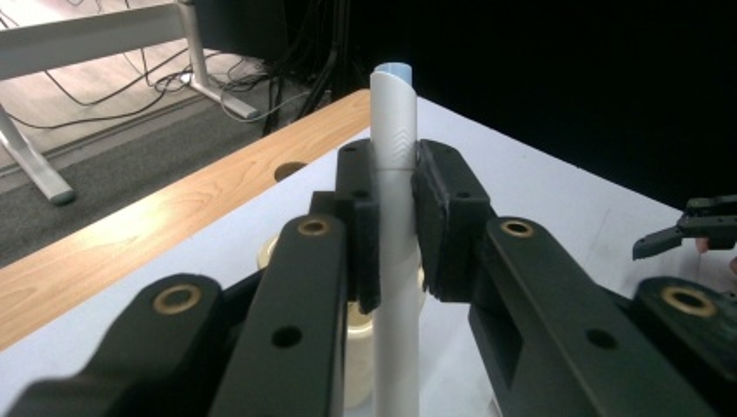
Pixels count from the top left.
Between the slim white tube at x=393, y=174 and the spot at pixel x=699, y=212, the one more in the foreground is the slim white tube at x=393, y=174.
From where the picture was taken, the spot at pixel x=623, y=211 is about 435mm away.
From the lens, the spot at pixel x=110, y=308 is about 284mm away.
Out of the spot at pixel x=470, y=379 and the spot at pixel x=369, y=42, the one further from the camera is the spot at pixel x=369, y=42.
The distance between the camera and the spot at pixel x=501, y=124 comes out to 1215mm.
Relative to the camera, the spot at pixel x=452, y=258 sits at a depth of 85mm.
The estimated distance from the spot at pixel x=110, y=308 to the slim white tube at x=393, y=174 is 288mm.
